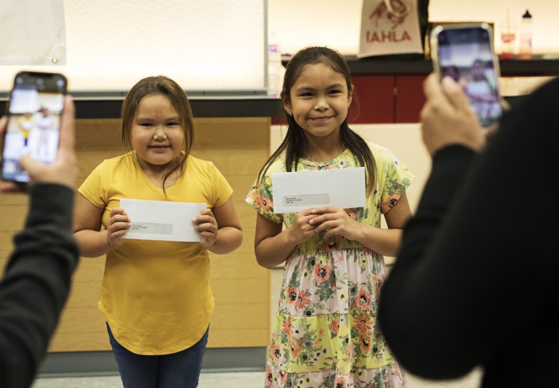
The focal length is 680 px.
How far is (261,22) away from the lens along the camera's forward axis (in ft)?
9.30

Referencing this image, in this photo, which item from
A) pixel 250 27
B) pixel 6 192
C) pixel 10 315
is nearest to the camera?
pixel 10 315

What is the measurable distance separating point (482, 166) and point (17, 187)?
2.31ft

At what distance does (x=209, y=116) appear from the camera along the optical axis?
2803 mm

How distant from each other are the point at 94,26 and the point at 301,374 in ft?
5.56

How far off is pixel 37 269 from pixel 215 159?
2.12 metres

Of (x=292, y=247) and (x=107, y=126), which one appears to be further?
(x=107, y=126)

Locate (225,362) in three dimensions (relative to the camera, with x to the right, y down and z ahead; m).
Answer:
(-0.25, 0.78, 3.14)

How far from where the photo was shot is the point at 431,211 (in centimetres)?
84

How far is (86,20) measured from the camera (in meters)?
2.80

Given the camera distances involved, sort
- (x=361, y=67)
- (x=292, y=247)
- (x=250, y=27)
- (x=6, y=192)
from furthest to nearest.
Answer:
(x=361, y=67) > (x=250, y=27) > (x=292, y=247) > (x=6, y=192)

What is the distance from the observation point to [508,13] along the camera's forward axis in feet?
18.4

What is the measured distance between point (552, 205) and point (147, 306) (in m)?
1.51

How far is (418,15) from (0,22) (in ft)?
8.88

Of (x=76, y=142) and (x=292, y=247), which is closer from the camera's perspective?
(x=292, y=247)

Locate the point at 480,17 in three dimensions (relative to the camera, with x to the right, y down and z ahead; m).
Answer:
(1.71, -1.50, 5.80)

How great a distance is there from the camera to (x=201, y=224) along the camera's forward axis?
78.2 inches

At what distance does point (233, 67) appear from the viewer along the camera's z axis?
2.87m

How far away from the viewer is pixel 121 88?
2.86 metres

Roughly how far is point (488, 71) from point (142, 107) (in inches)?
49.6

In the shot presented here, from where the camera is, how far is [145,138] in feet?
6.57

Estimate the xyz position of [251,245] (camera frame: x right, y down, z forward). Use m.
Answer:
(-0.13, 0.23, 3.03)

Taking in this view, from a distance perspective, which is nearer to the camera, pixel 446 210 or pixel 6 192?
pixel 446 210
